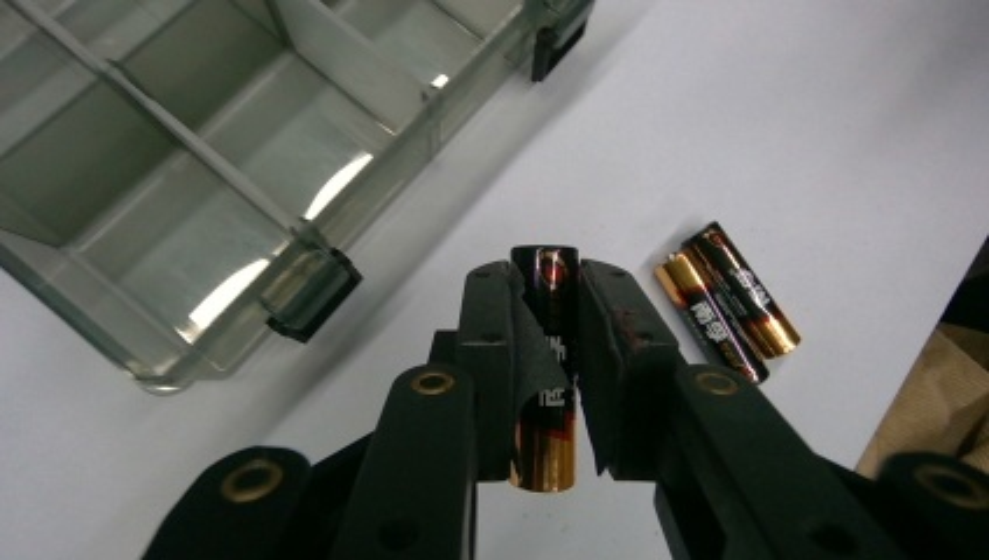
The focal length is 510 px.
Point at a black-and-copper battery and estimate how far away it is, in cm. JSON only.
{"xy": [682, 276], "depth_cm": 16.6}
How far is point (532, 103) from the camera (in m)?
0.18
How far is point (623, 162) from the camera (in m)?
0.18
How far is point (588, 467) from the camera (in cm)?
16.2
